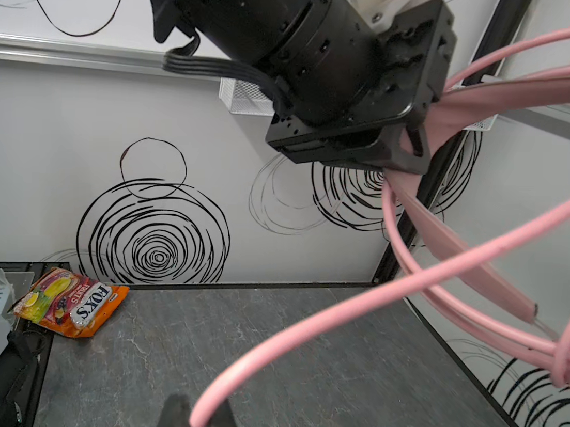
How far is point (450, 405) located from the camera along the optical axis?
643mm

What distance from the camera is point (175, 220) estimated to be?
0.661m

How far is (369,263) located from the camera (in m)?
0.910

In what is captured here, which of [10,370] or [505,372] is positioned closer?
[10,370]

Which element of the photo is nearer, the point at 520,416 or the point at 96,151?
the point at 96,151

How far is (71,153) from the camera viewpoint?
0.521 m

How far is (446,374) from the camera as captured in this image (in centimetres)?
69.5

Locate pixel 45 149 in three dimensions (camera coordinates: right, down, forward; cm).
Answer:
(-40.0, -10.2, 50.0)

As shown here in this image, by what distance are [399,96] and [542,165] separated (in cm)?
60.5

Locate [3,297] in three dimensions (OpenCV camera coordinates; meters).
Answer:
(-0.478, 0.136, 0.491)

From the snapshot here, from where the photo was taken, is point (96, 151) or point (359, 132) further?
point (96, 151)

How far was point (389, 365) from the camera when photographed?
26.37 inches

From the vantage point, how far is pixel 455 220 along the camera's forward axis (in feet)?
2.705

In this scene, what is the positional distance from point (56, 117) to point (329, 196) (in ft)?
1.790

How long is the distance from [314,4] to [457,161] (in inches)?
28.04

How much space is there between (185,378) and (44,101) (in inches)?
18.29

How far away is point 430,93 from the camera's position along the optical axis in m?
0.191

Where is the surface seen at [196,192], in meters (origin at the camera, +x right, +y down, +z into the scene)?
(-0.174, -0.038, 0.651)

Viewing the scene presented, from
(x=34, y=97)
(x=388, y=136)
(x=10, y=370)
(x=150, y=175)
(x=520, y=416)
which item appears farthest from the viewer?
(x=520, y=416)

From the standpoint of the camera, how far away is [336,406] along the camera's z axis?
1.852ft

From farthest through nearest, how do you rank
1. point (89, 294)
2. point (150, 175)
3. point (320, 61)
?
point (150, 175), point (89, 294), point (320, 61)

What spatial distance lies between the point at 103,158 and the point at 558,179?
73.0cm

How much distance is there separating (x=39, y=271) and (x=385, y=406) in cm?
63.7
